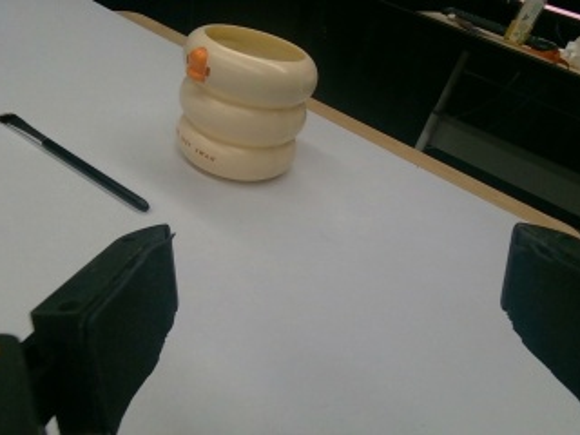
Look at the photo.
Can you tell how far the brush is from the camera in metres? Round it. Tell me briefly.
Answer: The depth is 0.28 m.
i wonder if the cup is wider than 0.07 m
Answer: yes
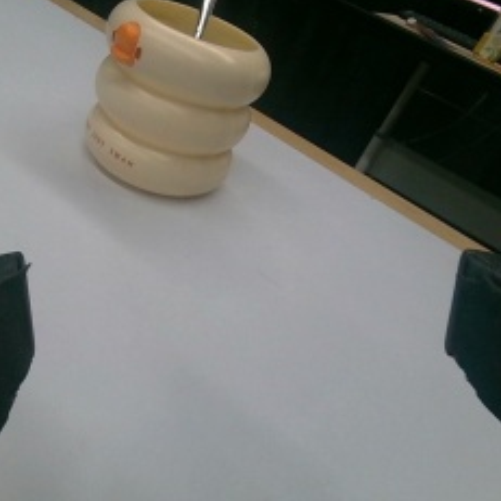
Can you tell how far the holder is from the camera in metres? Round it. Tell me briefly.
Answer: The depth is 0.27 m.
